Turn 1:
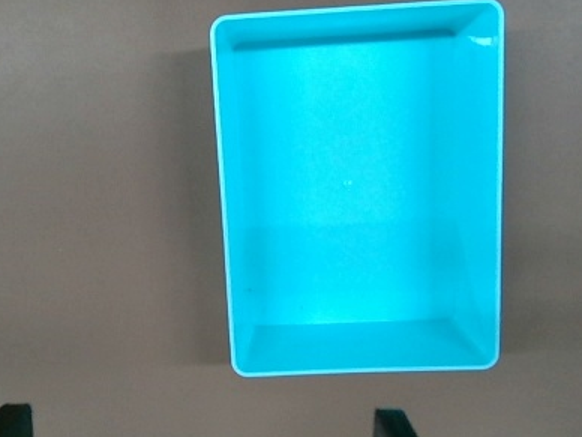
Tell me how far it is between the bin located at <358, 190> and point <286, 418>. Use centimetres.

27.1 centimetres

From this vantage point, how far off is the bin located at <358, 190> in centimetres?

61.8 centimetres

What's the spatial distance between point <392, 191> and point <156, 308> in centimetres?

28.5 centimetres

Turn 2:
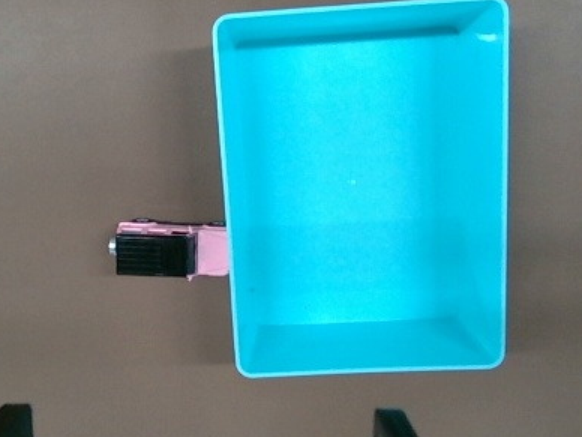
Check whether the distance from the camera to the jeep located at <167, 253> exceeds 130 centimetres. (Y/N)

N

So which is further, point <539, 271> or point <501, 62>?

point <539, 271>

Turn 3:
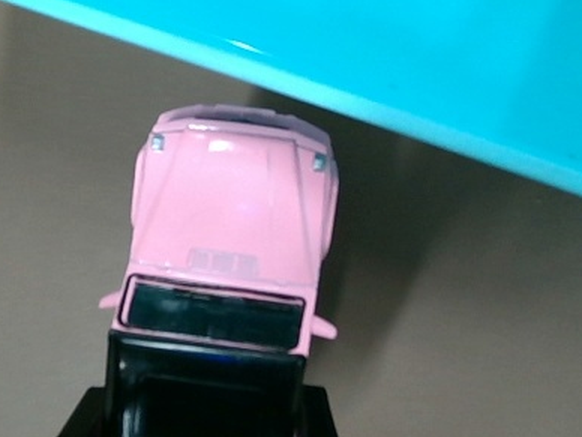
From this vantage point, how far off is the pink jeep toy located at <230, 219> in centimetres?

14.2 centimetres

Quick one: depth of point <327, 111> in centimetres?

23.9 centimetres

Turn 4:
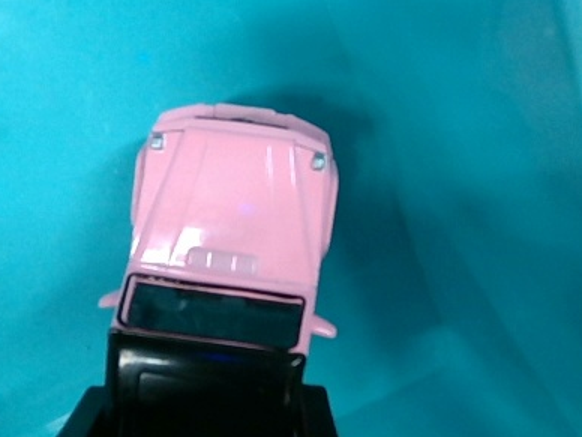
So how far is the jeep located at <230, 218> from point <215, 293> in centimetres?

1.9 centimetres

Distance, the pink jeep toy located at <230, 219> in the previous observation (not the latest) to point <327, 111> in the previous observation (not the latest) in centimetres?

11.0 centimetres

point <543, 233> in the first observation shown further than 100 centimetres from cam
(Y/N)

N

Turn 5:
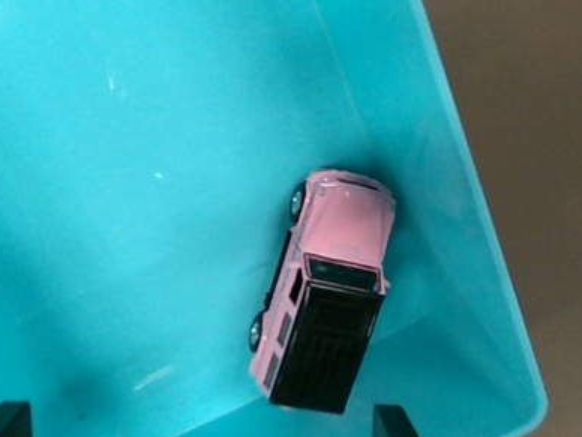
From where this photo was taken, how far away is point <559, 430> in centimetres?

45.2 centimetres

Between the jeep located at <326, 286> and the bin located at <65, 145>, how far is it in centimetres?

15.4 centimetres

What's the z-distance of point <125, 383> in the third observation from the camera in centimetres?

13.1 centimetres

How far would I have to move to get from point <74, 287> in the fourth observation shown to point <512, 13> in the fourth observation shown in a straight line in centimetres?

15.8 centimetres

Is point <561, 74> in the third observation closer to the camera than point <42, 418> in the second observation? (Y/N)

Y

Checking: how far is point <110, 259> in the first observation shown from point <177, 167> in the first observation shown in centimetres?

12.7 centimetres

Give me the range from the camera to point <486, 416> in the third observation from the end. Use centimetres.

25.8 centimetres

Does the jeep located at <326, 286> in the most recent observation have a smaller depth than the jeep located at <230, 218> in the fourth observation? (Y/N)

N

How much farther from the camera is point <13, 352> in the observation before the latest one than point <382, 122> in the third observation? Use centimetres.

6.2 centimetres

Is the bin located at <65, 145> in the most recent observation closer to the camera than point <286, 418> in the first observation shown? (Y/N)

Y

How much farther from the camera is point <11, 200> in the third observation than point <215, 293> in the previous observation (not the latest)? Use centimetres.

11.4 centimetres

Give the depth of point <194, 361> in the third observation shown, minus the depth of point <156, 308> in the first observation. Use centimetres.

-50.4 centimetres

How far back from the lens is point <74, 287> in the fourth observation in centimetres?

19.7 centimetres

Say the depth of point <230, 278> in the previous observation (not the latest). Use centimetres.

14.2 centimetres

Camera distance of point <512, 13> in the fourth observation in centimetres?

10.8 centimetres

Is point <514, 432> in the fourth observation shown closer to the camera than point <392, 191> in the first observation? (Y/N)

Y

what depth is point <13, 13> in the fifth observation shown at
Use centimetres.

27.3 centimetres

